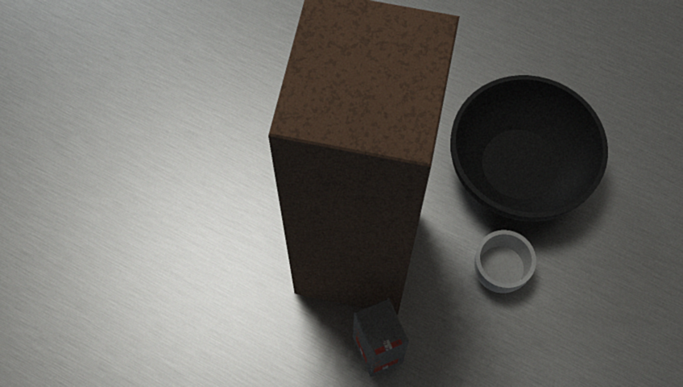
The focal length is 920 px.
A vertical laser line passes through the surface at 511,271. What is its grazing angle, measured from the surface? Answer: 90 deg.
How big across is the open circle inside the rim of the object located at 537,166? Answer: 0.08m.
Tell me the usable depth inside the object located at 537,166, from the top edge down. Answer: 0.03m.
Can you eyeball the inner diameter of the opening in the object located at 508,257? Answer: 0.03m.
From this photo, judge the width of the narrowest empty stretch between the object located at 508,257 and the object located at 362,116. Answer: 0.04m.
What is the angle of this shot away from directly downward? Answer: 22 deg.
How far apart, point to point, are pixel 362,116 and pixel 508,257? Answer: 0.22m.
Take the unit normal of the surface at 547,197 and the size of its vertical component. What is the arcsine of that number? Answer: 58 deg.
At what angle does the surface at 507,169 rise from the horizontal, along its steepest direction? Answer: 0 deg.
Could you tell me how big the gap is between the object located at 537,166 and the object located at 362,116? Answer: 0.02m.
